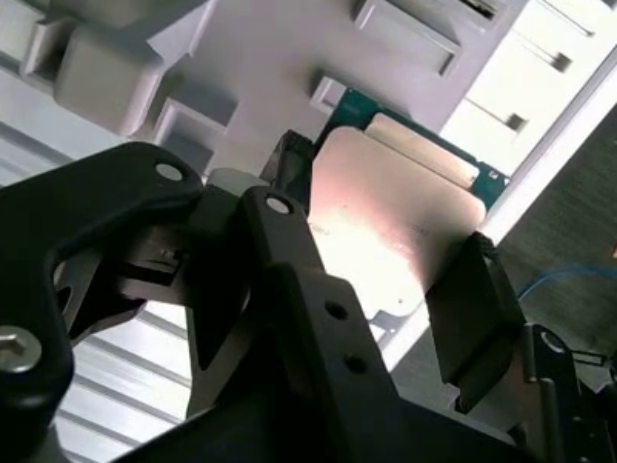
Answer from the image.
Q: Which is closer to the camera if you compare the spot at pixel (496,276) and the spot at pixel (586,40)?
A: spot at pixel (496,276)
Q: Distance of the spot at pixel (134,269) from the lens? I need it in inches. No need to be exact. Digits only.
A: 4
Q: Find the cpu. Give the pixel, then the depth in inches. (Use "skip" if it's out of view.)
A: (393,214), 6 inches
